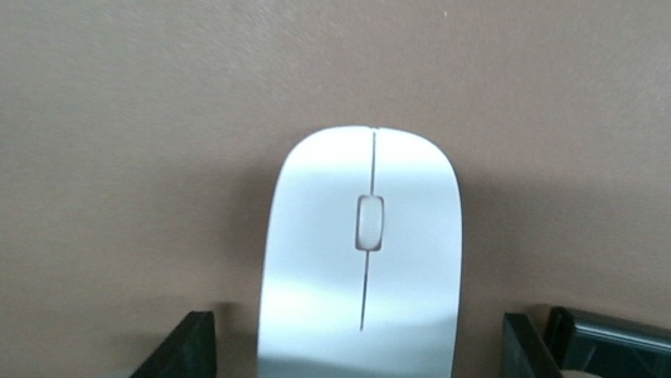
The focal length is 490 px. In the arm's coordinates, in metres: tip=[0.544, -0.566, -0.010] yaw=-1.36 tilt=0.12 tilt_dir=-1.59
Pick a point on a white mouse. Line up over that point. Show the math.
White mouse: at (360, 274)
Spot straight below the gripper: (359, 324)
Gap right in the image ~ 0.000 m
Gap up in the image ~ 0.024 m
Image right, in the arm's axes = (cos(yaw), sin(yaw)) = (cos(-1.36), sin(-1.36)) = (0.209, -0.978)
Image up, in the arm's axes = (-sin(yaw), cos(yaw)) = (0.978, 0.209)
Move = gap right * image right + gap up * image up = 0.000 * (0.209, -0.978) + 0.024 * (0.978, 0.209) = (0.023, 0.005) m
Goal = tip + move = (0.544, -0.566) + (0.023, 0.005) = (0.567, -0.561) m
Length of the move = sqrt(0.023**2 + 0.005**2) = 0.024 m
Lined up already (within 0.02 m)? 0.024 >= 0.02, so no
